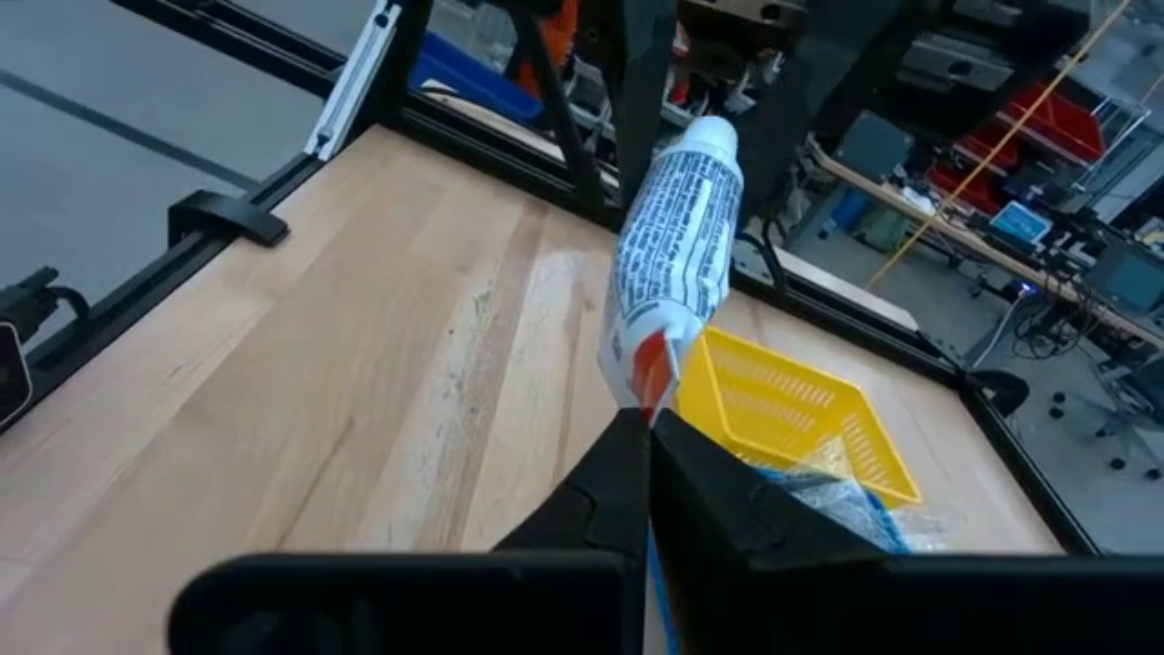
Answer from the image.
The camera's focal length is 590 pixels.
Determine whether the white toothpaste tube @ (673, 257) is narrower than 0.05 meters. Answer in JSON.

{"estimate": true}

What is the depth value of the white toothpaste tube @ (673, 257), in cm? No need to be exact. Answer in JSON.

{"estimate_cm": 12}

